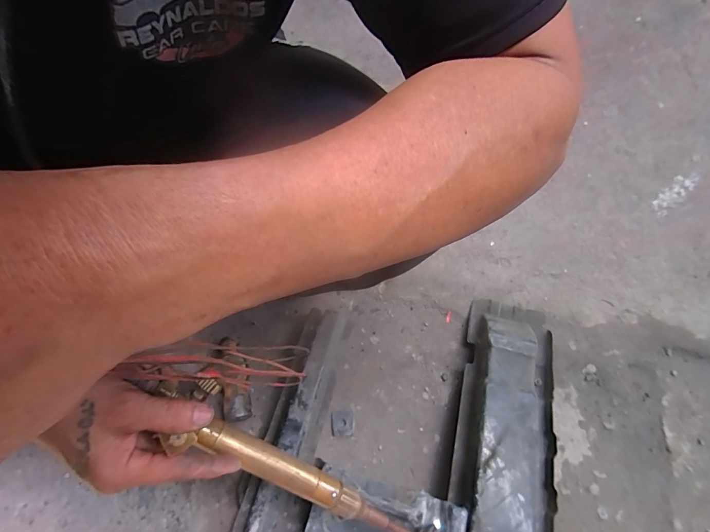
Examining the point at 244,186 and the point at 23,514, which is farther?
the point at 23,514

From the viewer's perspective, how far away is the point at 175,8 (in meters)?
0.204

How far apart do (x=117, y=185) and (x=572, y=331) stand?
0.648 metres

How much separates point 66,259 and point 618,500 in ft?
2.243

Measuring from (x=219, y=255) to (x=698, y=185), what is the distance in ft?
2.594

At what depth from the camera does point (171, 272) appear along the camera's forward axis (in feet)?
0.324

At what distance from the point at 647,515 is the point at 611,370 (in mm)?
193

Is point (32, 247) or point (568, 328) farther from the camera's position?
point (568, 328)

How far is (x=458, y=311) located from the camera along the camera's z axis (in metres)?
0.587

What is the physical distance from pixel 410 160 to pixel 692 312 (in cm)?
68.1

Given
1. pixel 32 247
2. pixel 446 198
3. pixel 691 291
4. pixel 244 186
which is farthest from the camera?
pixel 691 291

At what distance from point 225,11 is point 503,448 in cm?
51.0

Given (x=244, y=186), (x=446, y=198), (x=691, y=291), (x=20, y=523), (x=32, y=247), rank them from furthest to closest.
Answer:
(x=691, y=291) → (x=20, y=523) → (x=446, y=198) → (x=244, y=186) → (x=32, y=247)

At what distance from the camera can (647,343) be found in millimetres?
567

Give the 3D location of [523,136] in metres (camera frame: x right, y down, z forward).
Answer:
(0.076, -0.058, 0.161)

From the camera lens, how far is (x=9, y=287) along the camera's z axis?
8.1cm

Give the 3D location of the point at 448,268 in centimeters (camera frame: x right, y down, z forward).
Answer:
(15.7, 0.4, 60.0)

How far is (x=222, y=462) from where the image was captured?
0.969 feet

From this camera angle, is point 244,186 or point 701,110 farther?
point 701,110

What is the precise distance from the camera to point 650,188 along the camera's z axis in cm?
60.0

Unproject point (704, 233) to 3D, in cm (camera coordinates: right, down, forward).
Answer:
(57.1, -5.4, 58.5)

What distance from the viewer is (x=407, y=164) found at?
0.140 metres

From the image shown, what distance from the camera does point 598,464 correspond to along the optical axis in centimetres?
51.5
